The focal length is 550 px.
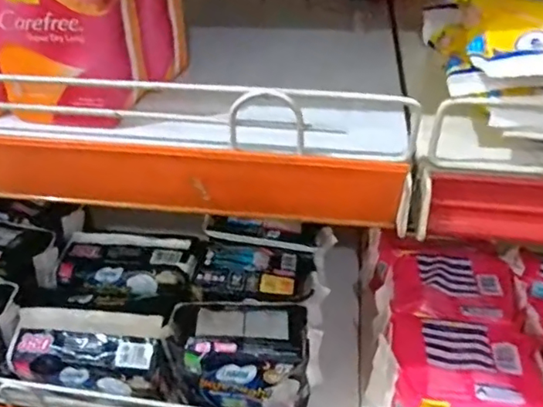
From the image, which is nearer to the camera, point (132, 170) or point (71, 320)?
point (132, 170)

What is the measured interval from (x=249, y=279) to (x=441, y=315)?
0.573 feet

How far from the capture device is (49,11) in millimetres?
295

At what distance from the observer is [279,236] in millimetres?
580

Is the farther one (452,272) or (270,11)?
(270,11)

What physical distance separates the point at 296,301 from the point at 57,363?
8.81 inches

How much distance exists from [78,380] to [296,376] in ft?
0.644

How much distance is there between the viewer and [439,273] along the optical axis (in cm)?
53.7

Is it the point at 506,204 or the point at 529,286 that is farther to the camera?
the point at 529,286

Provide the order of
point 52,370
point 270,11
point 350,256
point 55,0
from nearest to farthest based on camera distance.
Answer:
point 55,0
point 52,370
point 270,11
point 350,256

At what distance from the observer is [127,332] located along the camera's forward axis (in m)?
0.485

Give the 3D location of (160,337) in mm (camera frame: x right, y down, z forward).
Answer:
(-99, 118, 482)

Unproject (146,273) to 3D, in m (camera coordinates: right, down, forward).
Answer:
(-0.131, 0.073, 0.561)

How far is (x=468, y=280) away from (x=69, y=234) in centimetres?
41.4

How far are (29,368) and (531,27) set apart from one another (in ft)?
1.548

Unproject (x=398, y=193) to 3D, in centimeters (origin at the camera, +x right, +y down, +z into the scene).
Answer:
(7.0, -0.6, 31.0)

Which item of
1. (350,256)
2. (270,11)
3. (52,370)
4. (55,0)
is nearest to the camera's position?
(55,0)

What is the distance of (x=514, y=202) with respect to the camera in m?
0.312

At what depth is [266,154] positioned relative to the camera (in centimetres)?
31.1

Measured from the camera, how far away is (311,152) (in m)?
0.312

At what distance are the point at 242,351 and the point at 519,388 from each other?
21.5 cm

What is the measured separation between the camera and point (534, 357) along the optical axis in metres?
0.468

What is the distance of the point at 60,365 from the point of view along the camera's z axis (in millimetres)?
483
